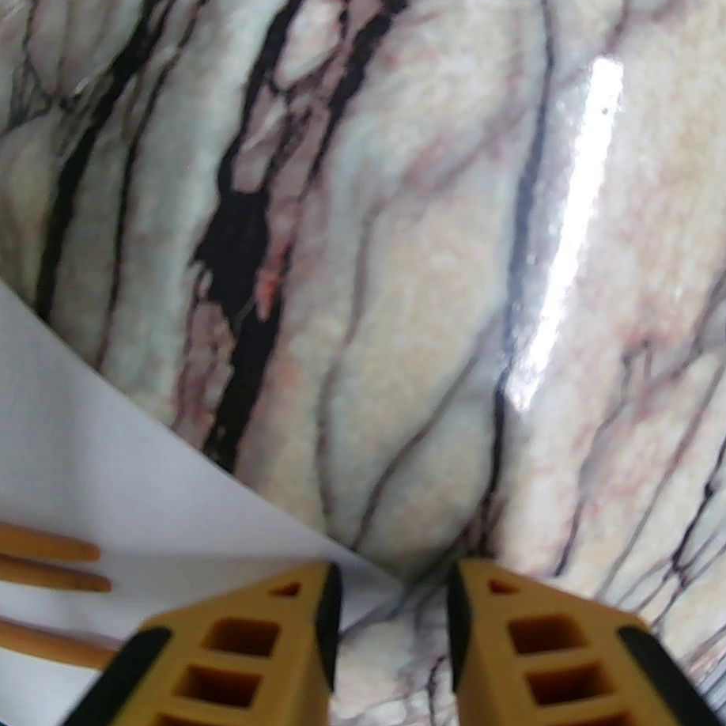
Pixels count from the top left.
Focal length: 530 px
Q1. What's the straight-line gap from fingertip to the napkin at (54, 444) (inches)? Leave out the unit.
A1. 2.5

